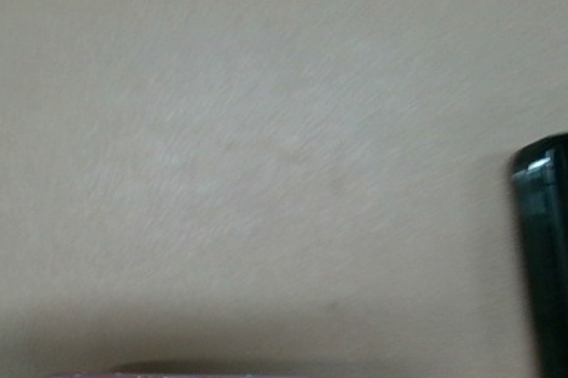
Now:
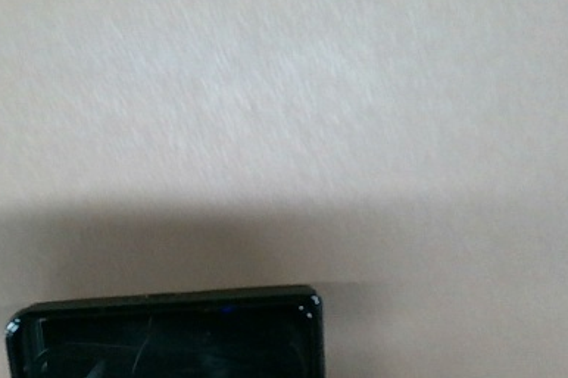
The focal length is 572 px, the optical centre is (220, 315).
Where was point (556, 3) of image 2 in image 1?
out of view
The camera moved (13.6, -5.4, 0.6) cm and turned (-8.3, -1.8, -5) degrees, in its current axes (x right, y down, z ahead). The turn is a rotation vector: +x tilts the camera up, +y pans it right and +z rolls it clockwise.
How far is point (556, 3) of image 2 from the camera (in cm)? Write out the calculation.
In image 1: out of view, so can't triangulate
Depth ≈ 11.9 cm
